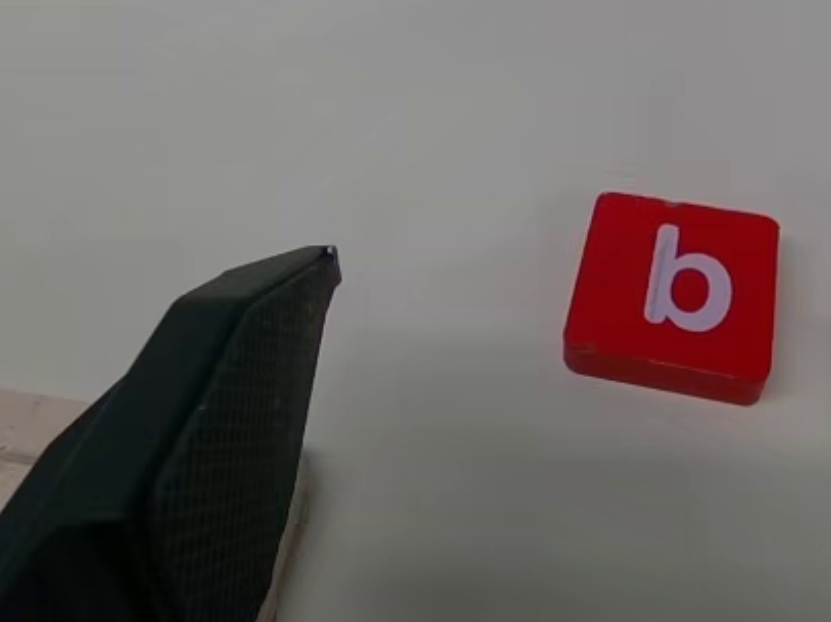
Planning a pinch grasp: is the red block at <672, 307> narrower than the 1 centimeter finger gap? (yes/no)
no
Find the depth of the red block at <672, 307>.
12.5 centimeters
